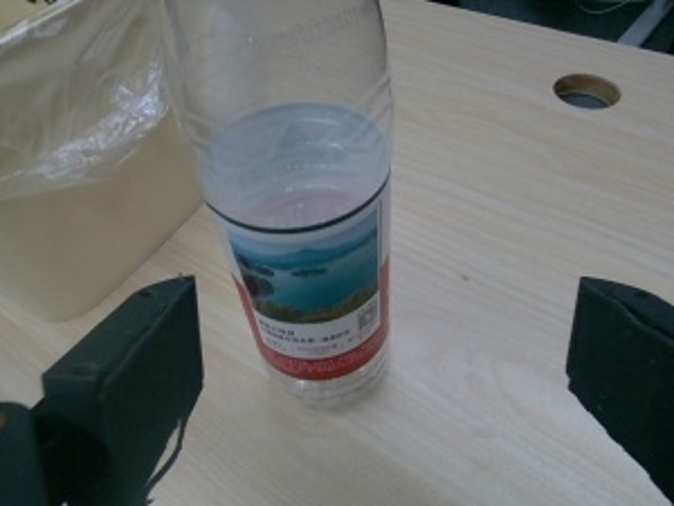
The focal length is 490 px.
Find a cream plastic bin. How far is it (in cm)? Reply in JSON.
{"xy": [28, 149], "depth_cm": 20.6}
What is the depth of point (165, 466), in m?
0.223
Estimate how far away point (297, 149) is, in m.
0.122
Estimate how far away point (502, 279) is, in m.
0.276
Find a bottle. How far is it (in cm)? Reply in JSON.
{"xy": [284, 84], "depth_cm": 11.3}
